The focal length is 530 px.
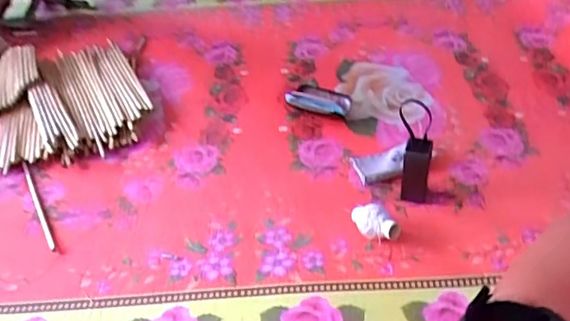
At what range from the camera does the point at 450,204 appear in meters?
1.01

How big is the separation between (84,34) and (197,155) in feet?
2.58

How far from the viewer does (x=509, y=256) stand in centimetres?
92.2

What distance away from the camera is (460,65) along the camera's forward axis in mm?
1376

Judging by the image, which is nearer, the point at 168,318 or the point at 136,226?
the point at 168,318

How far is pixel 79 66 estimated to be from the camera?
1.50 meters

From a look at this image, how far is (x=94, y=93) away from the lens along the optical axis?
4.557 feet

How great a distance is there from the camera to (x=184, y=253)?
97.2 cm

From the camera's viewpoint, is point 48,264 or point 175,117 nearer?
point 48,264

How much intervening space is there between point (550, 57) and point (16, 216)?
139.3cm

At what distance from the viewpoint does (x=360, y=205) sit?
1004 mm

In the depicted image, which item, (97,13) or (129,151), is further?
(97,13)

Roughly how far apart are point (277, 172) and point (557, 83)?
0.80 m

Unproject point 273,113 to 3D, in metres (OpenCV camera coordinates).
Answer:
(-0.026, -0.108, 1.242)

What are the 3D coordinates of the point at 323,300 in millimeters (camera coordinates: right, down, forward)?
(64, 229, 862)

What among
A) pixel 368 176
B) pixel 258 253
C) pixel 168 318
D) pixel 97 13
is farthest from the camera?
pixel 97 13

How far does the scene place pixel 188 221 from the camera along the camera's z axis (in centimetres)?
103.8

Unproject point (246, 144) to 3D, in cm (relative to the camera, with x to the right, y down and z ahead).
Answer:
(-8.5, -3.6, 120.5)

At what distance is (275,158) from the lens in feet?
3.80

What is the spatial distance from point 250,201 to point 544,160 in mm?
629

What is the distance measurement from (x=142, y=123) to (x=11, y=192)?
0.30 m

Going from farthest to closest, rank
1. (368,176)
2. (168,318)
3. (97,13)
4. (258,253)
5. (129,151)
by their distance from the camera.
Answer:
(97,13) > (129,151) > (368,176) > (258,253) > (168,318)

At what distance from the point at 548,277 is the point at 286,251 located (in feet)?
2.33
